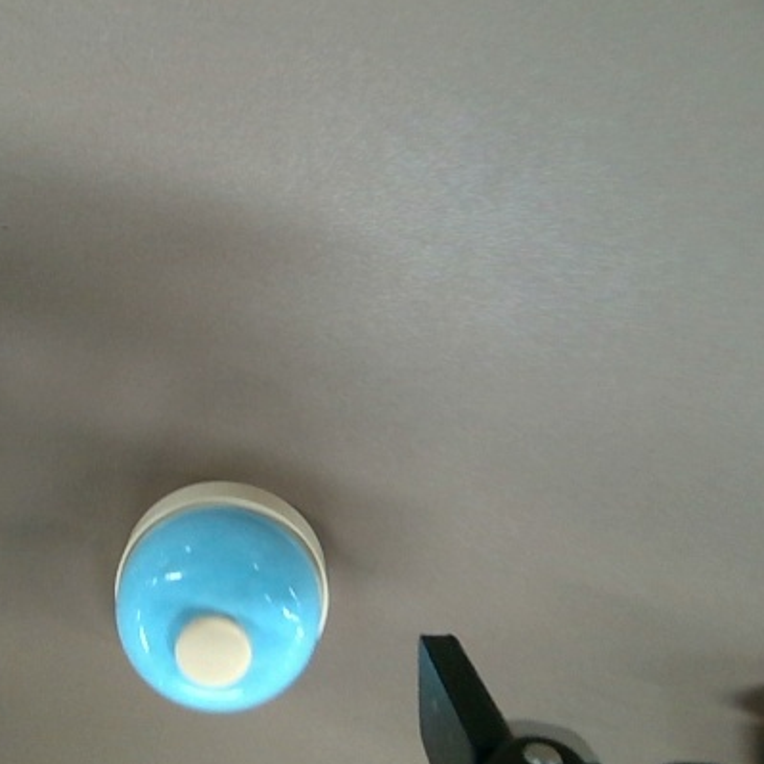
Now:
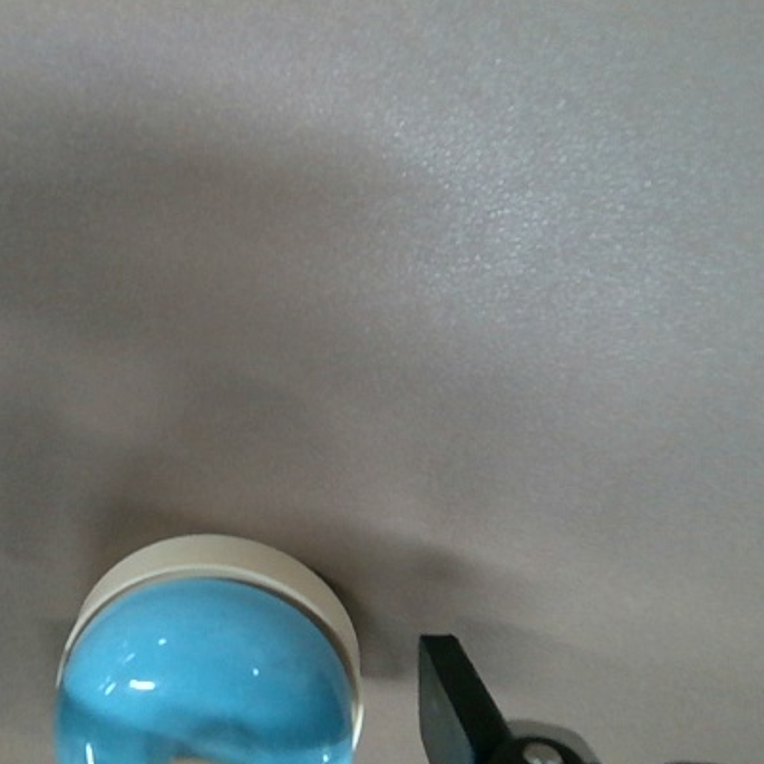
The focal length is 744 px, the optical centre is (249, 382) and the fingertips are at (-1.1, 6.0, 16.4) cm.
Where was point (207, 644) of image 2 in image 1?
[220, 547]
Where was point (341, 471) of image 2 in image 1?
[309, 434]
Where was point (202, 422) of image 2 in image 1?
[213, 400]
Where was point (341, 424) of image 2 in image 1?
[309, 401]
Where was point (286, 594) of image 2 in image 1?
[273, 516]
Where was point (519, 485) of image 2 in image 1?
[432, 443]
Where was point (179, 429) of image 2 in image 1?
[197, 405]
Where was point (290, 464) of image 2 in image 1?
[274, 429]
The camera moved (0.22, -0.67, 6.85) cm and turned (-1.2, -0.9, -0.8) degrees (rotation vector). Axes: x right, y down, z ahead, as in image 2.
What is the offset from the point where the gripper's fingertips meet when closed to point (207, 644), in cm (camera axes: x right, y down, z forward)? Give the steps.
Same point in image 1: (220, 547)
Lens distortion: small
Without the rotation = (220, 547) rotated by (1.2, 0.9, 0.8) degrees = (230, 530)
Disparity in y = 530 - 644 = -114 px
Pixels from centre = 530 - 382 = 148 px
Depth = (focal length * move down - pixels from centre * move ahead) / disparity = (744 * (-0.67) - 148 * 6.85) / (-114) = (-498.48 - 1013.8) / (-114) = -1512.28 / (-114) = 13.3 cm
Right of the camera = (x - centre x) * depth / focal length = (207 - 249) * 13.3 / 744 = -0.8 cm
Down from the camera = (y - centre y) * depth / focal length = (644 - 382) * 13.3 / 744 = 4.7 cm
Offset = (right, down, depth) - fingertips = (-0.8, 4.7, 13.3) - (-1.1, 6.0, 16.4) = (0.3, -1.3, -3.1) cm
Between the fingers? maybe
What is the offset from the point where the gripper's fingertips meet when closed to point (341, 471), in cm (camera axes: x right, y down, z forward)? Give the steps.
Same point in image 1: (309, 434)
Lens distortion: small
Without the rotation = (309, 434) rotated by (1.2, 0.9, 0.8) degrees = (320, 419)
Disparity in y = 419 - 471 = -52 px
Pixels from centre = 419 - 382 = 37 px
Depth = (focal length * move down - pixels from centre * move ahead) / disparity = (744 * (-0.67) - 37 * 6.85) / (-52) = (-498.48 - 253.45) / (-52) = -751.93 / (-52) = 14.5 cm
Right of the camera = (x - centre x) * depth / focal length = (341 - 249) * 14.5 / 744 = 1.8 cm
Down from the camera = (y - centre y) * depth / focal length = (471 - 382) * 14.5 / 744 = 1.7 cm
Offset = (right, down, depth) - fingertips = (1.8, 1.7, 14.5) - (-1.1, 6.0, 16.4) = (2.9, -4.3, -1.9) cm
Between the fingers? no
